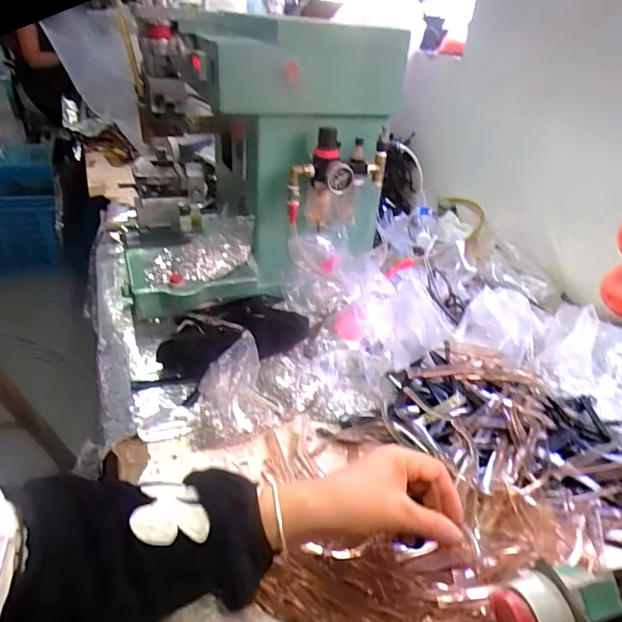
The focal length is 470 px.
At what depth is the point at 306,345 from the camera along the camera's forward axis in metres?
0.702

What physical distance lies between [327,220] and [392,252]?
260 millimetres

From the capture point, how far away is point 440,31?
3.567 ft

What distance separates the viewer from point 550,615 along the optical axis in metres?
0.161

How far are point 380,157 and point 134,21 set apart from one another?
1.235 ft

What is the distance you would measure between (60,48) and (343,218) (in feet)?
3.296

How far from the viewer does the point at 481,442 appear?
547 millimetres

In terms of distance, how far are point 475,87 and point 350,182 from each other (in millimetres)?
690

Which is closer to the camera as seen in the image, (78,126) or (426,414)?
(426,414)

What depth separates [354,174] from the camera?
0.697 metres

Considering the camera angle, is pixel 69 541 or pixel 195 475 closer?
pixel 69 541

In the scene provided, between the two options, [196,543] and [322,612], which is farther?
[322,612]

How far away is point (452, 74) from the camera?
111.1cm

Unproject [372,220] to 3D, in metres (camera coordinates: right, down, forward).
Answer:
(0.101, -0.147, 0.769)

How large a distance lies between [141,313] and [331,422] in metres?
0.324

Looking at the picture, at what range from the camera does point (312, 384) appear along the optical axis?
2.067 ft

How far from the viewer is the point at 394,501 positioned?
1.210 ft

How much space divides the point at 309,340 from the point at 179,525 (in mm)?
394

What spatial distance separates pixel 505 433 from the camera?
1.835 ft

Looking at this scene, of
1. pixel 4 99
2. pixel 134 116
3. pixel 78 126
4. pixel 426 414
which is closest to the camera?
pixel 426 414

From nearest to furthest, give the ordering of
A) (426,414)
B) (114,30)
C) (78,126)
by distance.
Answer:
(426,414) → (114,30) → (78,126)

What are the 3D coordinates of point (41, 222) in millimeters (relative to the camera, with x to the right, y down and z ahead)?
(-1019, -335, 1783)

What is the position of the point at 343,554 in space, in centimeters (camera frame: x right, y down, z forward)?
(2.9, 22.0, 42.7)
